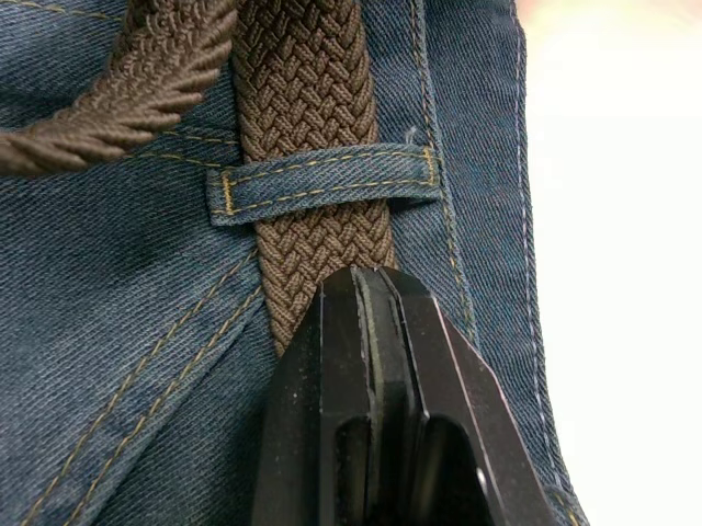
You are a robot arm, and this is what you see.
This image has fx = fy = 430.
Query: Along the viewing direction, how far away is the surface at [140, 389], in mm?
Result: about 79 mm
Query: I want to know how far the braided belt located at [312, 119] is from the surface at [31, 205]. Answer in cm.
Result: about 5.7 cm
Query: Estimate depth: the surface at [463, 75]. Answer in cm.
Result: about 11.3 cm
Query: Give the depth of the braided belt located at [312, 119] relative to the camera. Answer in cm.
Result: about 9.4 cm
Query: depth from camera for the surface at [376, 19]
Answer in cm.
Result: about 9.7 cm
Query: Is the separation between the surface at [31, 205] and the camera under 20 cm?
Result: yes
